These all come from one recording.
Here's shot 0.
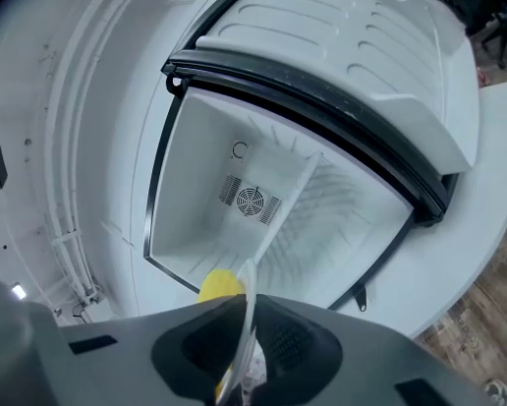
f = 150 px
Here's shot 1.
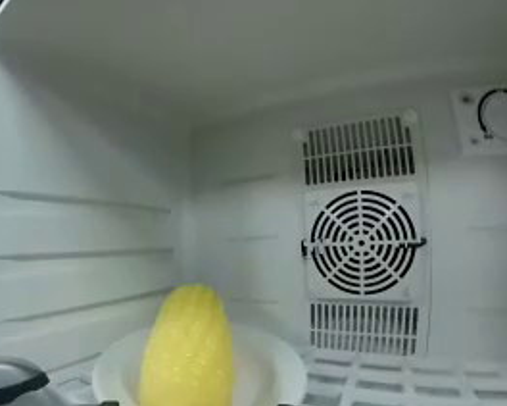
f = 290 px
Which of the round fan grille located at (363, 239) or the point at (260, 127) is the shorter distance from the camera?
round fan grille located at (363, 239)
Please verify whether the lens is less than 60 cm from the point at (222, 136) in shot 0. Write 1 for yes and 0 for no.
1
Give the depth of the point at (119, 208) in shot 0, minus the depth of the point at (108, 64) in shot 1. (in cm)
103.3
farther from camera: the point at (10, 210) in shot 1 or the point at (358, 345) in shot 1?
point at (358, 345) in shot 1
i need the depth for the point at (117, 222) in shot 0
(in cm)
128.5
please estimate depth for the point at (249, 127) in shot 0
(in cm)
31.2
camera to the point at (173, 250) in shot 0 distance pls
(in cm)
35.8
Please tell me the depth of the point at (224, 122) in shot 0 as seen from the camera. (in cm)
31.8
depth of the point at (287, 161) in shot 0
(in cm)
39.6
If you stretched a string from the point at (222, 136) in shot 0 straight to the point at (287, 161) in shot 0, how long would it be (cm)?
18.1
